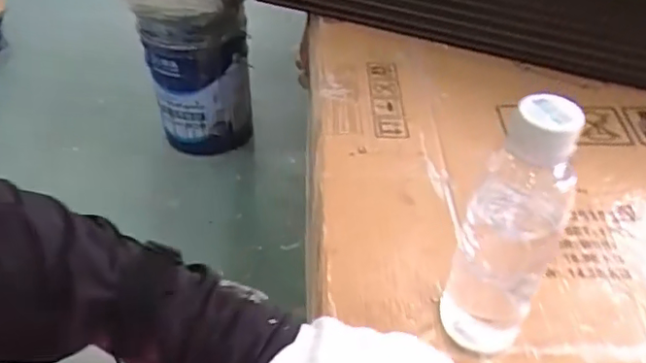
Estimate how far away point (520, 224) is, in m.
0.33
